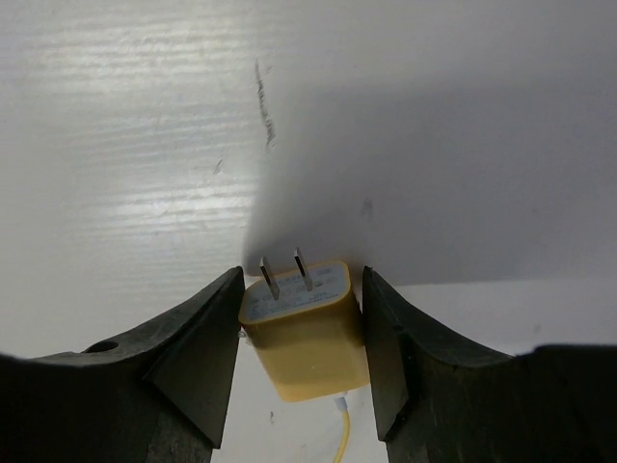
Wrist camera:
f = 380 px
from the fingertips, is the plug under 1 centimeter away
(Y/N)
N
